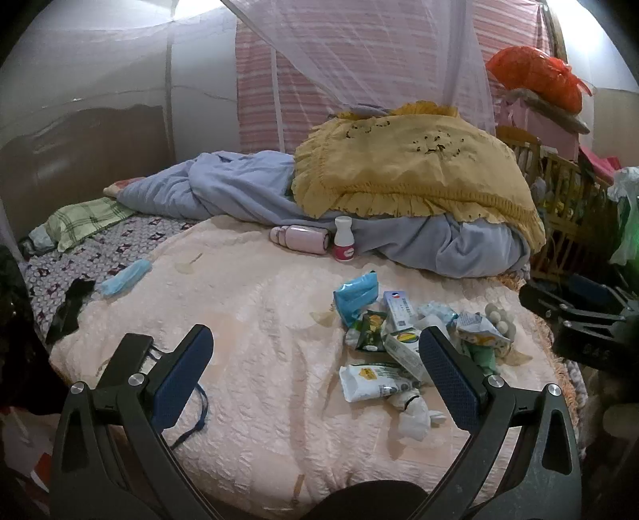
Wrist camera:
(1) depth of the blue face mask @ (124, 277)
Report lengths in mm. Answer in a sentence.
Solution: From where the picture was taken, the blue face mask @ (124, 277) is about 489 millimetres away.
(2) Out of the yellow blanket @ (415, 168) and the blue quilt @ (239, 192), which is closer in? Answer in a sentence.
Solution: Of the yellow blanket @ (415, 168) and the blue quilt @ (239, 192), the camera is closer to the yellow blanket.
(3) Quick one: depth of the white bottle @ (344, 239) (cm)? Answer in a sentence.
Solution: The z-distance from the camera to the white bottle @ (344, 239) is 59.7 centimetres.
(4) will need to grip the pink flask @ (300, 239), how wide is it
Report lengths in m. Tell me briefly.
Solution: The breadth of the pink flask @ (300, 239) is about 0.068 metres.
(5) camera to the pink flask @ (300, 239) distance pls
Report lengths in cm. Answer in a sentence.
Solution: From the lens, the pink flask @ (300, 239) is about 63.8 centimetres away.
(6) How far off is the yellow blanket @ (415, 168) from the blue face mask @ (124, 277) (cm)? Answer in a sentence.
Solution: Measured in 3D, the distance from the blue face mask @ (124, 277) to the yellow blanket @ (415, 168) is 75.6 centimetres.
